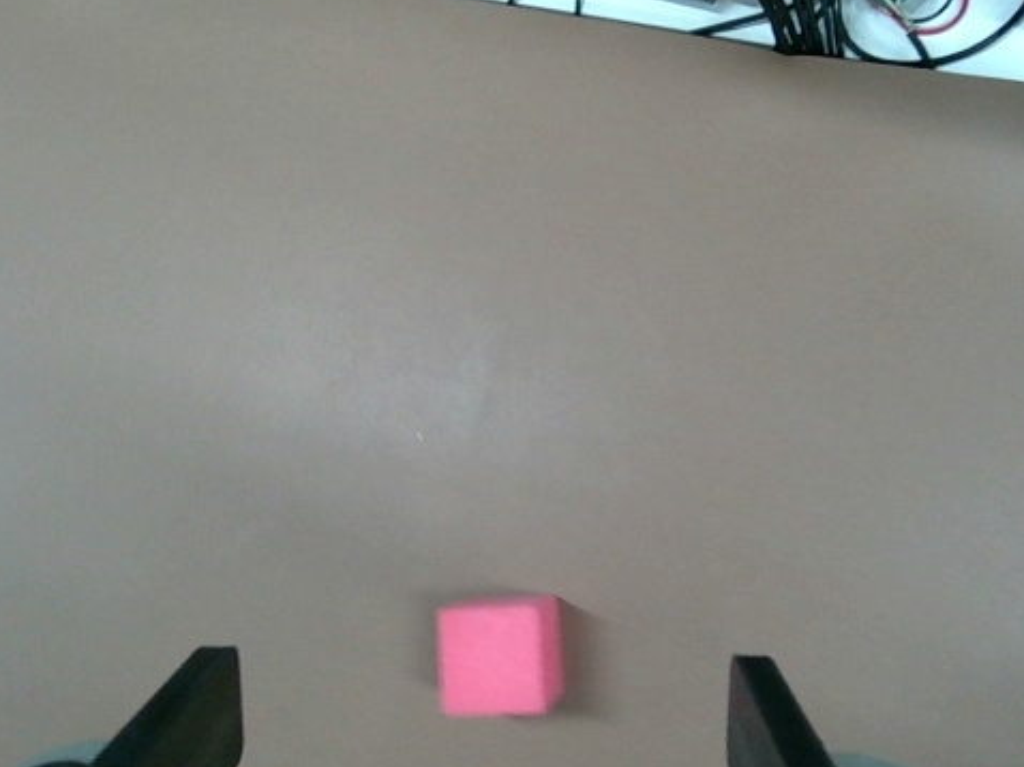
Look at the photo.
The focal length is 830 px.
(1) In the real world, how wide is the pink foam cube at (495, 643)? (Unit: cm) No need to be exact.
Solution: ~7 cm
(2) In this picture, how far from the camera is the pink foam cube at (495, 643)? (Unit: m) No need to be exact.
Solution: ~0.47 m
